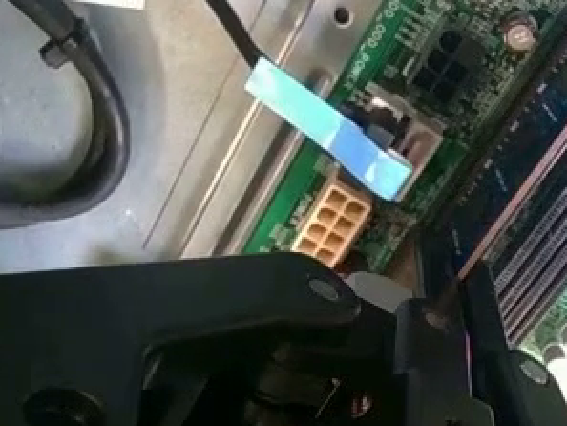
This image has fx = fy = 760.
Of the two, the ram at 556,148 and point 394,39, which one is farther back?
point 394,39
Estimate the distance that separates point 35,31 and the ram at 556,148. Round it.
approximately 11 cm
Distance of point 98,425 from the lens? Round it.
approximately 7 cm
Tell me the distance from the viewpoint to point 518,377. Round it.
approximately 11 cm
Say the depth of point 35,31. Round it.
approximately 18 cm
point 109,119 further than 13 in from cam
no
